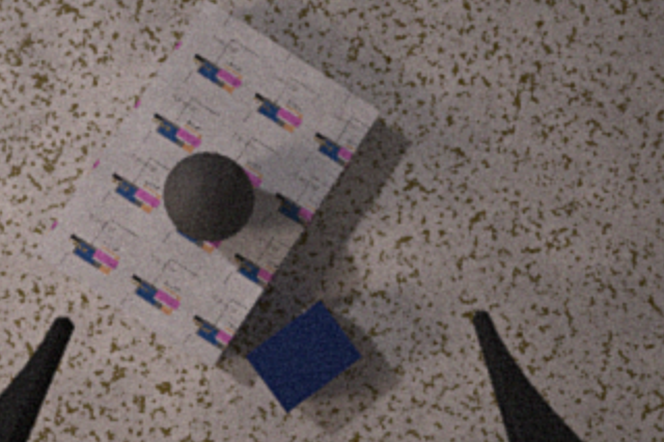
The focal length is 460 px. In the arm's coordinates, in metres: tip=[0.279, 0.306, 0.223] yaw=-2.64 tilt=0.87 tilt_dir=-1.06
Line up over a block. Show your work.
Block: at (303, 355)
Where the gripper would land if it went straight down: (301, 303)
Gap right in the image ≈ 0.001 m
Gap up in the image ≈ -0.035 m
Image right, in the arm's axes = (cos(yaw), sin(yaw)) = (cos(-2.64), sin(-2.64)) = (-0.877, -0.481)
Image up, in the arm's axes = (-sin(yaw), cos(yaw)) = (0.481, -0.877)
Move = gap right × image right + gap up × image up = 0.001 × (-0.877, -0.481) + (-0.035) × (0.481, -0.877) = (-0.018, 0.030) m
New position = tip + move = (0.279, 0.306) + (-0.018, 0.030) = (0.261, 0.336) m
Distance to move = √((-0.018)² + 0.030²) = 0.035 m
Lined up before the move (within 0.02 m)? 0.035 ≥ 0.02, so no
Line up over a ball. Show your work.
Ball: at (208, 196)
Where the gripper would land if it went straight down: (301, 303)
Gap right in the image ≈ -0.051 m
Gap up in the image ≈ 0.065 m
Image right, in the arm's axes = (cos(yaw), sin(yaw)) = (cos(-2.64), sin(-2.64)) = (-0.877, -0.481)
Image up, in the arm's axes = (-sin(yaw), cos(yaw)) = (0.481, -0.877)
Move = gap right × image right + gap up × image up = -0.051 × (-0.877, -0.481) + 0.065 × (0.481, -0.877) = (0.076, -0.032) m
New position = tip + move = (0.279, 0.306) + (0.076, -0.032) = (0.355, 0.274) m
Distance to move = √(0.076² + (-0.032)²) = 0.082 m
Lined up before the move (within 0.02 m)? 0.082 ≥ 0.02, so no
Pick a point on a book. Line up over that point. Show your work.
Book: at (237, 119)
Where the gripper would land if it went straight down: (301, 303)
Gap right in the image ≈ -0.043 m
Gap up in the image ≈ 0.131 m
Image right, in the arm's axes = (cos(yaw), sin(yaw)) = (cos(-2.64), sin(-2.64)) = (-0.877, -0.481)
Image up, in the arm's axes = (-sin(yaw), cos(yaw)) = (0.481, -0.877)
Move = gap right × image right + gap up × image up = -0.043 × (-0.877, -0.481) + 0.131 × (0.481, -0.877) = (0.101, -0.094) m
New position = tip + move = (0.279, 0.306) + (0.101, -0.094) = (0.380, 0.212) m
Distance to move = √(0.101² + (-0.094)²) = 0.138 m
Lined up before the move (within 0.02 m)? 0.138 ≥ 0.02, so no
